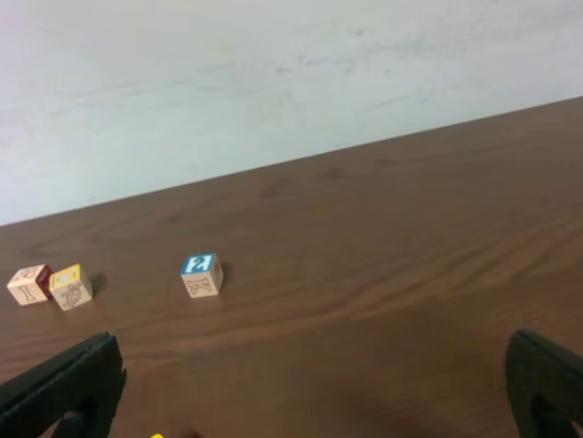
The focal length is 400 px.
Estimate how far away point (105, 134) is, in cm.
59.3
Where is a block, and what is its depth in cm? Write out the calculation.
Pixel: (202, 271)
Edges: (199, 254), (204, 296)
Size in the image = √((204 − 199)² + (296 − 254)²) = 42 px
Real size ≈ 4.1 cm
Depth = focal length × real size ÷ size in the image = 400 × 4.1 ÷ 42 = 39.0 cm
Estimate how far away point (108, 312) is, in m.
0.388
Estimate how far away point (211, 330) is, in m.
0.344
